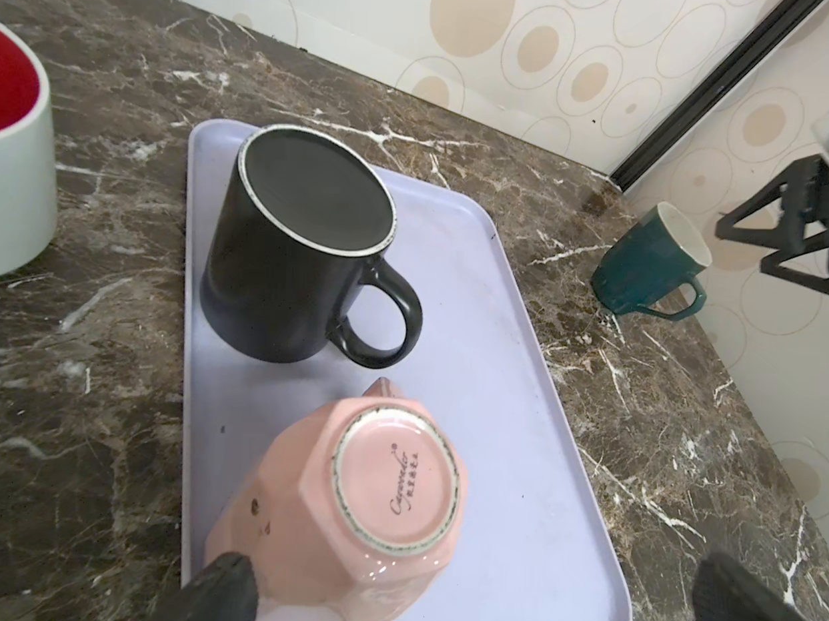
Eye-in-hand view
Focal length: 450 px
- To make 'the pink mug @ (x=355, y=516) is ___ the camera than the upright black mug @ (x=287, y=273)' false, which would you put in the blank, farther from or closer to?
[1] farther from [2] closer to
- [1] farther from
- Would it be correct to say the pink mug @ (x=355, y=516) sits farther from the lens than the upright black mug @ (x=287, y=273)?
[1] yes [2] no
- [2] no
